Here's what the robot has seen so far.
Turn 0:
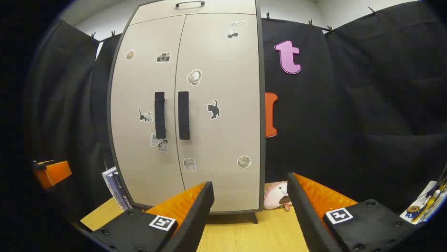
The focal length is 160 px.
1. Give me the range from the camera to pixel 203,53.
roughly 42.2 cm
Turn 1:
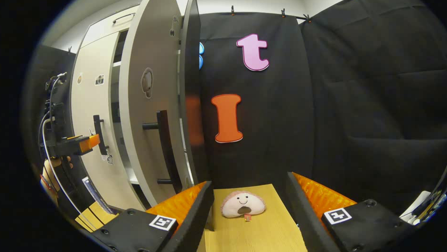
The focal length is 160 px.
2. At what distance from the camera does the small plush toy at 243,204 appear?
roughly 25.8 cm
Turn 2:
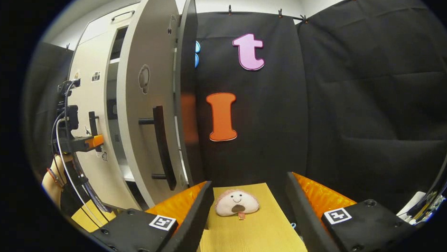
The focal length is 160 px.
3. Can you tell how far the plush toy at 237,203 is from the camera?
roughly 26.2 cm
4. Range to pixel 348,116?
roughly 29.9 cm
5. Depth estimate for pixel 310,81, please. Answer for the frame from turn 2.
roughly 37.2 cm
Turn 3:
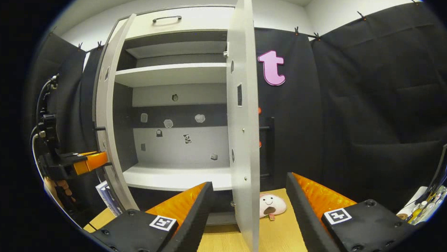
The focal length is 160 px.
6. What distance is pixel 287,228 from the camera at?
roughly 21.1 cm
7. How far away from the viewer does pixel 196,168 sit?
roughly 84.1 cm
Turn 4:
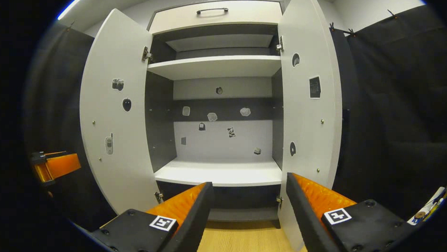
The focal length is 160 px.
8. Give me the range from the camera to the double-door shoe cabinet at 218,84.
roughly 88.4 cm
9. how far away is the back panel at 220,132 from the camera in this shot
roughly 93.5 cm
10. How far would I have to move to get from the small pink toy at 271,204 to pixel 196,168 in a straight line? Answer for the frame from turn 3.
roughly 63.1 cm
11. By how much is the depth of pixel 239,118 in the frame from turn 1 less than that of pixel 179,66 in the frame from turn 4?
15.8 cm
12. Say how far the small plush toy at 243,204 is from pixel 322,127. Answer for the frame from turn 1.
roughly 32.5 cm
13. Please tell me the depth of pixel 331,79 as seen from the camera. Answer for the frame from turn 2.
roughly 31.8 cm
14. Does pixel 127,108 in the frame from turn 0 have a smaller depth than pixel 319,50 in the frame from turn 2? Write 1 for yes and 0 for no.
0
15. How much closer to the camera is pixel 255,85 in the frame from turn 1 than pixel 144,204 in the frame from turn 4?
8.9 cm
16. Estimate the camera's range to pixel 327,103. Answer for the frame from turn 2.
roughly 34.6 cm
